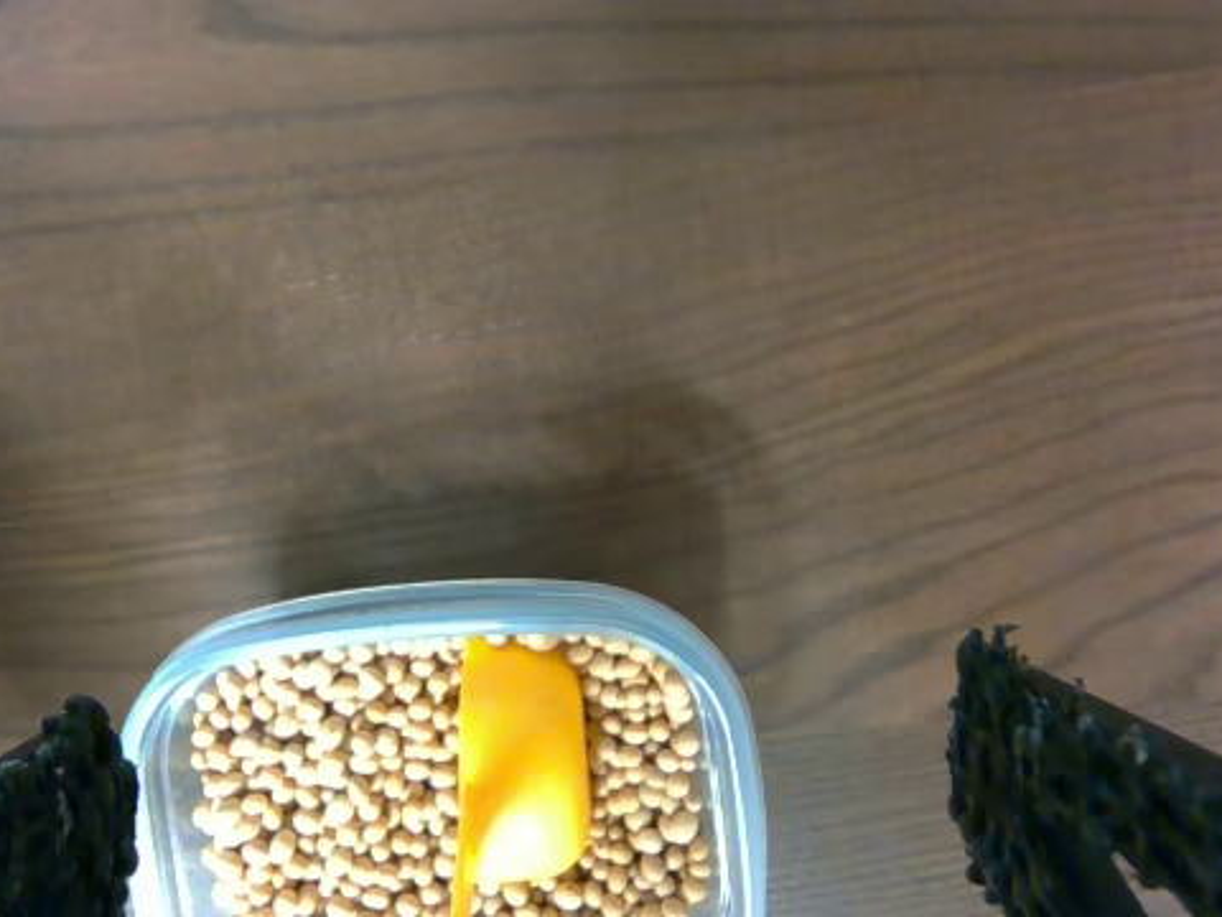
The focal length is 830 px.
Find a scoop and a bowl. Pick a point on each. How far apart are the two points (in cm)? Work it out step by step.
Scoop: pixel (525, 773), depth: about 20.6 cm
Bowl: pixel (484, 607), depth: about 20.7 cm
Offset in the image plane: about 4.2 cm
Depth offset = 20.7 - 20.6 = 0.1 cm
Straight-line distance = sqrt(offset in the image plane^2 + depth offset^2) = sqrt(4.2^2 + 0.1^2) = 4.2 cm
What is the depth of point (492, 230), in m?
0.268
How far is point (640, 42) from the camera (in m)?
0.260
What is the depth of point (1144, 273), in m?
0.257
